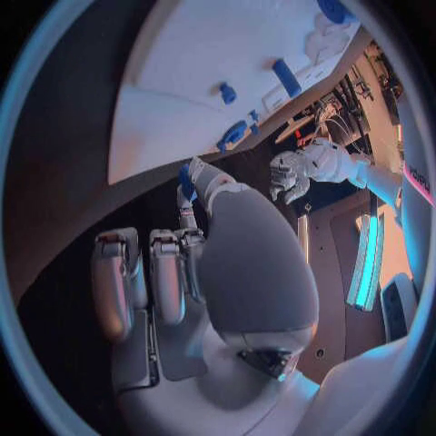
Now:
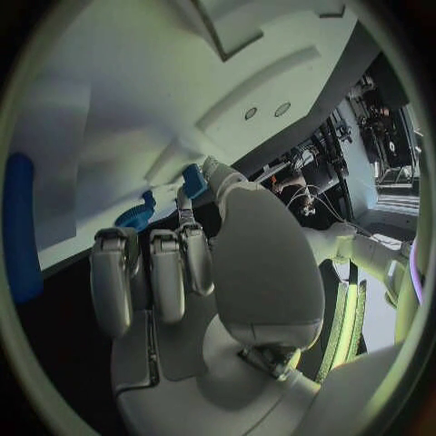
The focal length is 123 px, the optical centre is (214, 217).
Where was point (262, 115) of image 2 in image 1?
[310, 77]
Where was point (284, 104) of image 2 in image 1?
[319, 72]
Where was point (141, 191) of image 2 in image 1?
[253, 107]
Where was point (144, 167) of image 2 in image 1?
[267, 92]
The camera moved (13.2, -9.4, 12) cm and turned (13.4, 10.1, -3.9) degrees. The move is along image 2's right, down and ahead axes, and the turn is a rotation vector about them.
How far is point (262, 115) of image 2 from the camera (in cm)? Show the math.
Same point in image 1: (310, 77)
Lens distortion: too large to triangulate
Depth ~ 10.6 cm
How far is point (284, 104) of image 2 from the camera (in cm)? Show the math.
Same point in image 1: (319, 72)
Lens distortion: too large to triangulate
Depth ~ 9.8 cm
